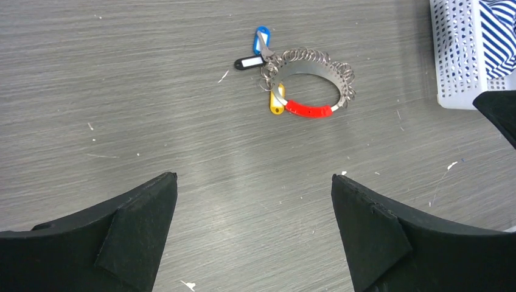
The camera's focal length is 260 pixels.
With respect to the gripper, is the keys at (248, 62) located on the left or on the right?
Left!
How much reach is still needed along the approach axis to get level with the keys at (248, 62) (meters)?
0.259 m ahead.
